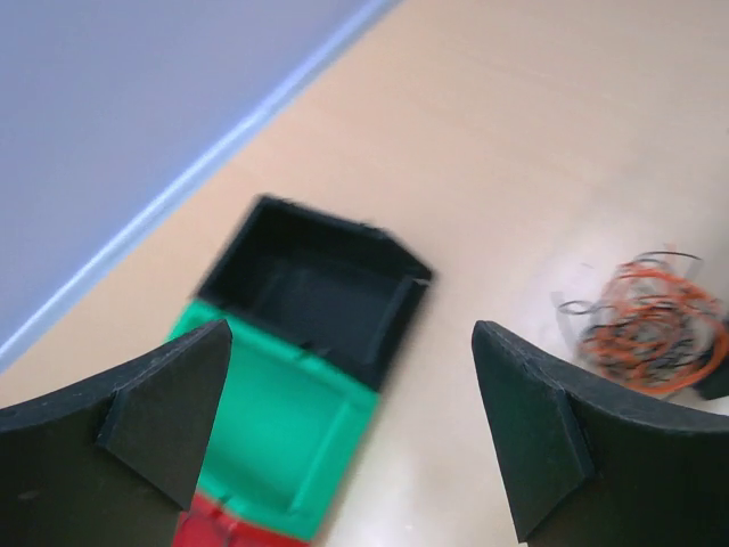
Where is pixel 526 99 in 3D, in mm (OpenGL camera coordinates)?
(183, 207, -510)

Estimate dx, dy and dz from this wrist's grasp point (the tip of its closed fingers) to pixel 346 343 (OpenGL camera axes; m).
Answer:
(-0.014, -0.045, -0.279)

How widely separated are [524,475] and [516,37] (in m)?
0.592

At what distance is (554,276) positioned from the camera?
41.4 cm

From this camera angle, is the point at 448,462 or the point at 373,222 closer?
the point at 448,462

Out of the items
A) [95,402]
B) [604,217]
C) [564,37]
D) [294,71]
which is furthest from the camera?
[294,71]

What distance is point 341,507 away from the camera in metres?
0.372

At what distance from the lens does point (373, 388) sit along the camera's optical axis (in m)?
0.374

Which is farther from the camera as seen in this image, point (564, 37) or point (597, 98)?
point (564, 37)

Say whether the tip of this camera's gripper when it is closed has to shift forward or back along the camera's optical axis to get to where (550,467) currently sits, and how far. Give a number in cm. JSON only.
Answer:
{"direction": "back", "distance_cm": 6.1}

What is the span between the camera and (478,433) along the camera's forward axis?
1.217 feet

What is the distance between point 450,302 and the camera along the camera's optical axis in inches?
16.81

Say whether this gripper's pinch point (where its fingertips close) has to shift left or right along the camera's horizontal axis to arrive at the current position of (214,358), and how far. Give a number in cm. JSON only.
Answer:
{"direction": "left", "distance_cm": 4.1}

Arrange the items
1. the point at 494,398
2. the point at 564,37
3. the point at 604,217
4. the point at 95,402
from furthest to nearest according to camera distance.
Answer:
the point at 564,37 > the point at 604,217 > the point at 494,398 > the point at 95,402

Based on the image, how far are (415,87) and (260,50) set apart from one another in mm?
197

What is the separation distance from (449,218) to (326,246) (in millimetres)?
132

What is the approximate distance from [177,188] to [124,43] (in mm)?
180

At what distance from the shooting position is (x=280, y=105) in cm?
60.6

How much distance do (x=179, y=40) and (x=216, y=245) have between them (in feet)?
0.732

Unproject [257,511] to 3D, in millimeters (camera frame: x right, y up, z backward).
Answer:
(-77, -161, -308)

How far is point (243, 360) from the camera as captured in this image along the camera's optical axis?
44.6 centimetres

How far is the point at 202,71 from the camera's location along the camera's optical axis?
20.05 inches

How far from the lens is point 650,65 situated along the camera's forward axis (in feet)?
1.603

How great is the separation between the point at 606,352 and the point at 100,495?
38.0 centimetres

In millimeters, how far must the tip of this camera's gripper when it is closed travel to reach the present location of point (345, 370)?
218

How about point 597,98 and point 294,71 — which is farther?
point 294,71

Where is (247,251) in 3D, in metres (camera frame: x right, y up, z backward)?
(-0.114, 0.027, -0.422)
